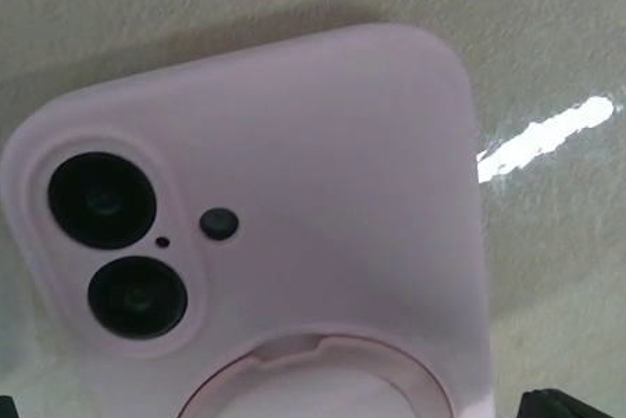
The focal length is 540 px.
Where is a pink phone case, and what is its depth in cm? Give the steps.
Position in the image: (310, 415)
Endpoints: (56, 317), (485, 289)
Apparent span = √((485 − 56)² + (317 − 289)²) = 430 px
True span ≈ 7.6 cm
Distance from the camera = focal length × true span ÷ apparent span = 540 × 7.6 ÷ 430 = 9.5 cm
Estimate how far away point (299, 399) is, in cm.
10.3
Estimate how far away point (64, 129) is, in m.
0.079
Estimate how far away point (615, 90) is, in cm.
9.5
